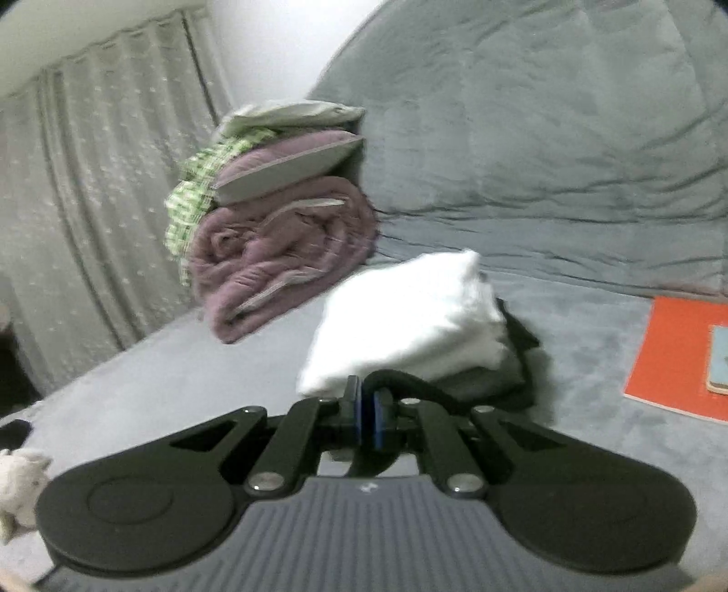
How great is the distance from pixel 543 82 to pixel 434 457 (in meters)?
0.52

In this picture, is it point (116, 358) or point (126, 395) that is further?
point (116, 358)

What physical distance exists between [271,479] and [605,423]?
263 millimetres

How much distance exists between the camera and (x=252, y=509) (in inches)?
1.88

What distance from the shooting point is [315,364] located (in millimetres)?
273

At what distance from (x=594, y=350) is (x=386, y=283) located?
22.3 cm

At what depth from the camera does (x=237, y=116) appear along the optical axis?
66.4 cm

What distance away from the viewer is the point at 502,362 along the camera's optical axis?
238 millimetres

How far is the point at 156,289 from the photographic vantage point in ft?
6.17

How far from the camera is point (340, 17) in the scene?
785 mm

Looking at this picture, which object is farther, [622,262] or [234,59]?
[234,59]

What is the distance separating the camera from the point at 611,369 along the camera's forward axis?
250mm

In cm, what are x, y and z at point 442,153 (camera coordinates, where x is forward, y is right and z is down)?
(58.8, 14.1, -28.0)

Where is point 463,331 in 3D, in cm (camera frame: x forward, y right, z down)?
(22.3, 6.5, 2.0)

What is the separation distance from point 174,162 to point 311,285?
68.45 inches

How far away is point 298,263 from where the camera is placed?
2.594 feet

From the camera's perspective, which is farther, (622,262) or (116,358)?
(116,358)
